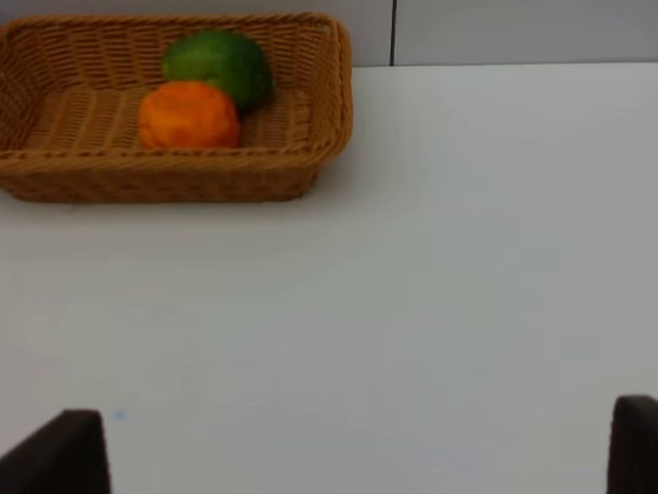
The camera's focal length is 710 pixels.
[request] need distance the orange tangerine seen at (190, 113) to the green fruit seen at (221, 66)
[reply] About 2.3 inches apart.
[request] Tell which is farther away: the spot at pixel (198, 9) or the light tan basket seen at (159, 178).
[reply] The spot at pixel (198, 9).
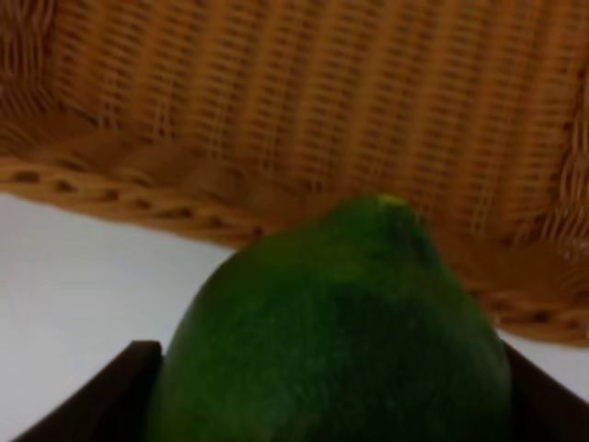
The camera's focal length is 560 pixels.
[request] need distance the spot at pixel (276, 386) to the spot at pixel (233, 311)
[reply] About 0.6 inches apart.
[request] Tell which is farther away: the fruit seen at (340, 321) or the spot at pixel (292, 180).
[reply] The spot at pixel (292, 180).
